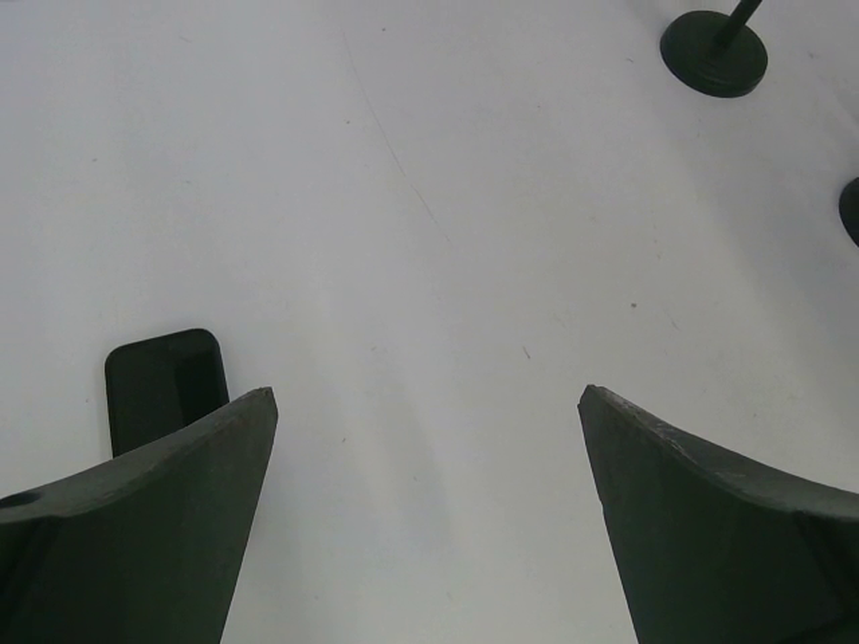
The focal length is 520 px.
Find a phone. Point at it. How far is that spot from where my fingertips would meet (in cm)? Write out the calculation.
Where the fingertips would meet: pixel (429, 394), depth ≈ 14.9 cm
Phone: pixel (165, 381), depth ≈ 35.1 cm
Ahead = object depth - fingertip depth = 35.1 - 14.9 = 20.2 cm
Right of the fingertips ≈ -18.3 cm
Down from the fingertips ≈ 1.5 cm
Distance = √(ahead² + right² + down²) = √(20.2² + (-18.3)² + 1.5²) = 27.3 cm
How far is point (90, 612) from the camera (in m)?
0.07
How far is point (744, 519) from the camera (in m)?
0.07
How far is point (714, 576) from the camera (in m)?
0.07
